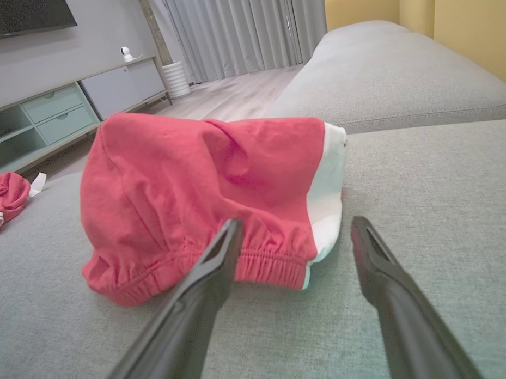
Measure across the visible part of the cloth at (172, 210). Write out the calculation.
True span ≈ 17.3 cm
Edge pixels: (81, 208), (340, 214)
Span in the image = √((340 − 81)² + (214 − 208)²) = 259 px
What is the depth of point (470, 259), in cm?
16.5
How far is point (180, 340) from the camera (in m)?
0.063
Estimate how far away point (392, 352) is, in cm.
6.7
